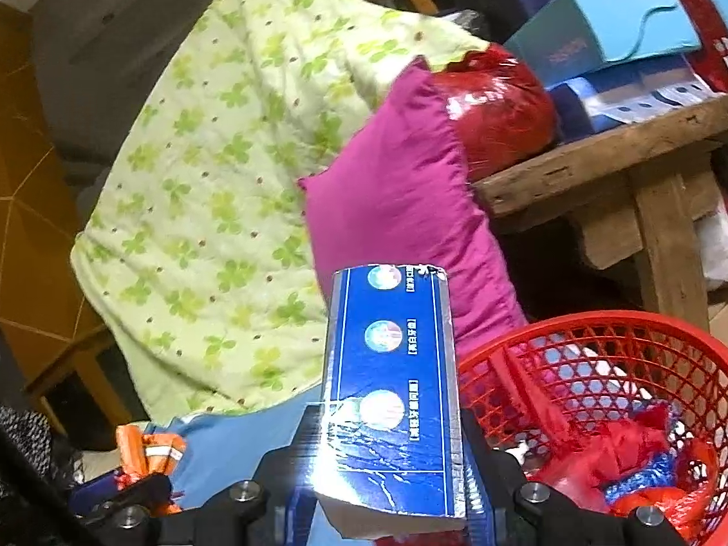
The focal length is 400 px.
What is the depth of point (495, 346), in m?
0.304
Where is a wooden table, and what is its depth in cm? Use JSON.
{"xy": [655, 141], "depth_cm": 34.6}
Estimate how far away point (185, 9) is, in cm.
219.0
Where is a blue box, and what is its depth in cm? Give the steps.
Location: (394, 379)
Edges: (321, 407), (458, 393)
Apparent size = √((458 − 321)² + (407 − 393)²) = 138 px
True size ≈ 3.8 cm
Depth = focal length × true size ÷ apparent size = 400 × 3.8 ÷ 138 = 11.0 cm
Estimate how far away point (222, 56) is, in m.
1.029
